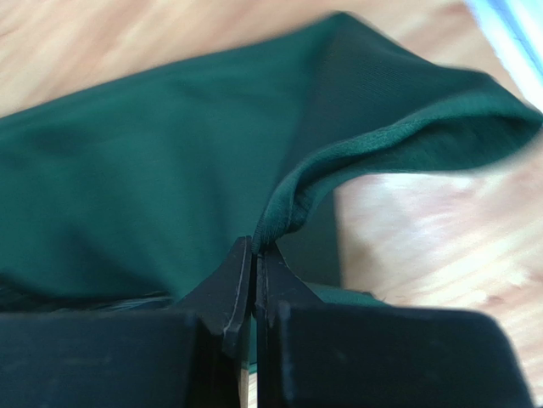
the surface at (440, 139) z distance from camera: 7.5 inches
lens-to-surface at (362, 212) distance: 9.9 inches
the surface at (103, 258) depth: 11.5 inches
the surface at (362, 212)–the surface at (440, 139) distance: 3.0 inches
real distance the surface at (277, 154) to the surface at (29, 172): 8.0 inches
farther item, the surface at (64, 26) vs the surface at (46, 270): the surface at (46, 270)
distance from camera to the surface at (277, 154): 9.8 inches
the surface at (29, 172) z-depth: 11.2 inches
